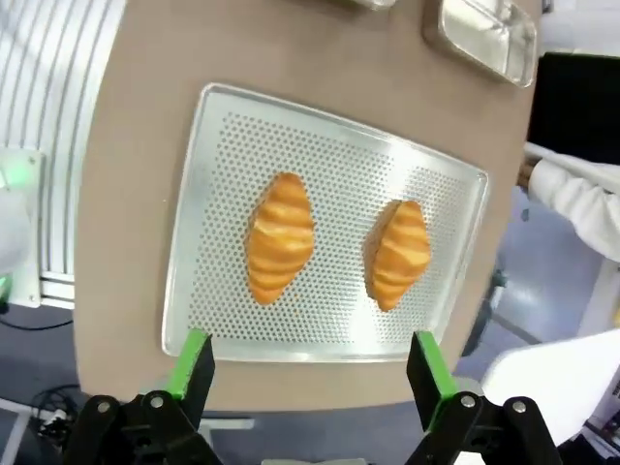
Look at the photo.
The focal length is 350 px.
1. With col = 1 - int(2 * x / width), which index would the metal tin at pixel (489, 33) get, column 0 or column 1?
column 0
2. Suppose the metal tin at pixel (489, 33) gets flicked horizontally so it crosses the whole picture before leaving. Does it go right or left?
left
